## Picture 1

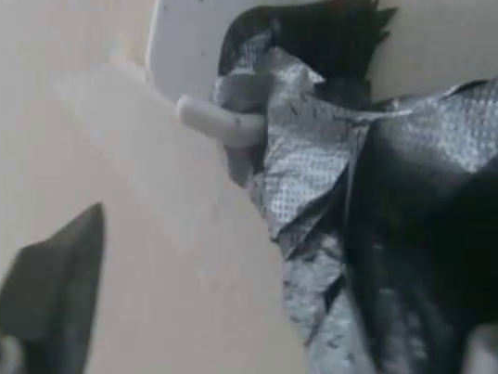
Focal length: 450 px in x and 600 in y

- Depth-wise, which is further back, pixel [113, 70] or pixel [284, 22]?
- Pixel [113, 70].
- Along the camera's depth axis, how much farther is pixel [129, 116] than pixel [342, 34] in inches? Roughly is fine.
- 2 inches.
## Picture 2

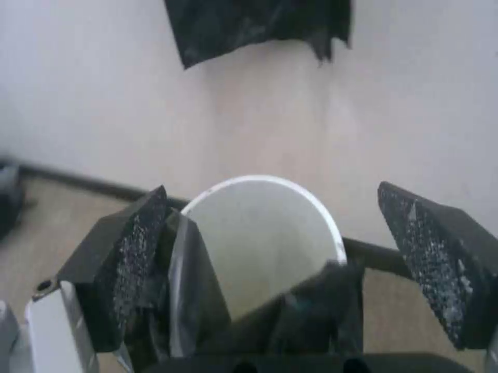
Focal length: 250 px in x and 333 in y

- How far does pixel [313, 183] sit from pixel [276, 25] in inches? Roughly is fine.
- 11 inches.
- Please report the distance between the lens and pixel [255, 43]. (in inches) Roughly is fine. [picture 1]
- 6 inches.
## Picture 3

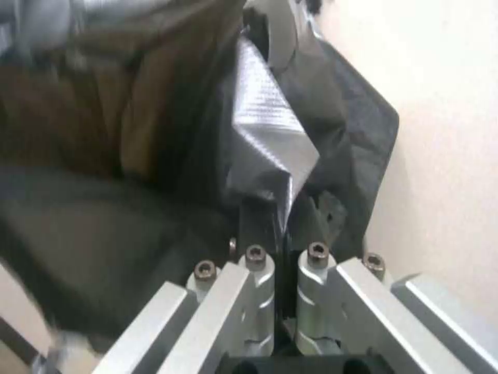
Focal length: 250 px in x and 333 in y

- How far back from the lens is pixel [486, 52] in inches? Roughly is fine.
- 9 inches.
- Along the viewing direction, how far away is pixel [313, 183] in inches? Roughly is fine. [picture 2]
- 22 inches.
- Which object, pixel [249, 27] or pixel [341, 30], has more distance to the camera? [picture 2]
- Pixel [249, 27].
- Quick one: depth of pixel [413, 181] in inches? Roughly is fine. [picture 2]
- 18 inches.
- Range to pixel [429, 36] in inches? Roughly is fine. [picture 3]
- 10 inches.
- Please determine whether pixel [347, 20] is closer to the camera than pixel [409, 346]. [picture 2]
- Yep.
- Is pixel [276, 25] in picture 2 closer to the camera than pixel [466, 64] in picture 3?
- Nope.
